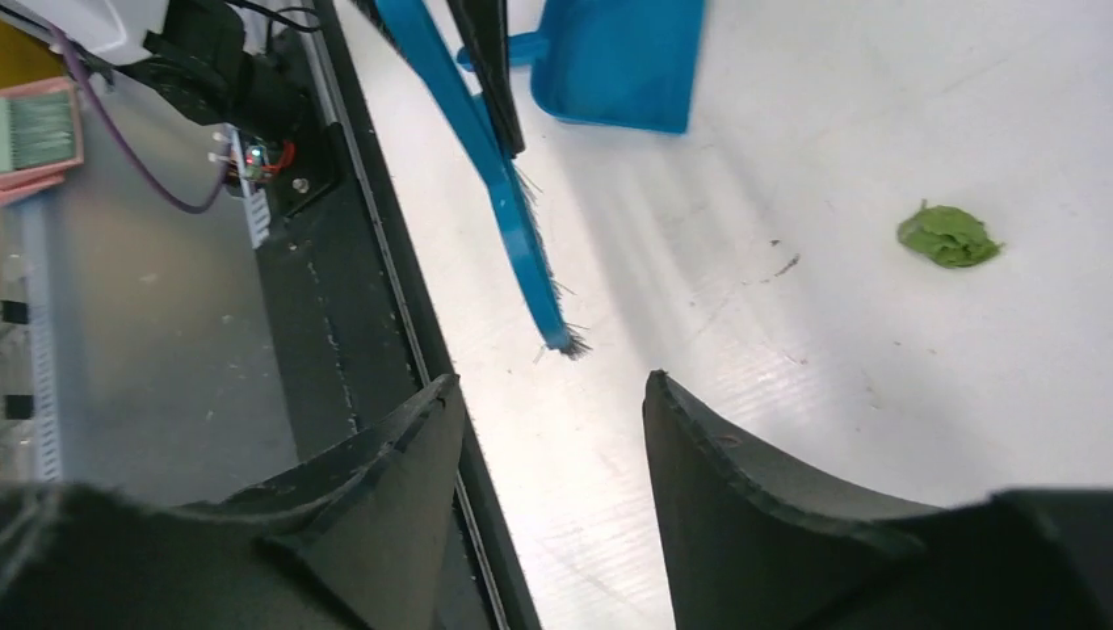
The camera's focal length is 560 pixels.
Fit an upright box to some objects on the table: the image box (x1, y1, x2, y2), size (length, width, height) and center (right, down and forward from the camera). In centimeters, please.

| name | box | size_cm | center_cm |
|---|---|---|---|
| crumpled green paper | [898, 201, 1001, 268] | [4.0, 2.7, 2.6] | [19.9, -3.8, 28.5] |

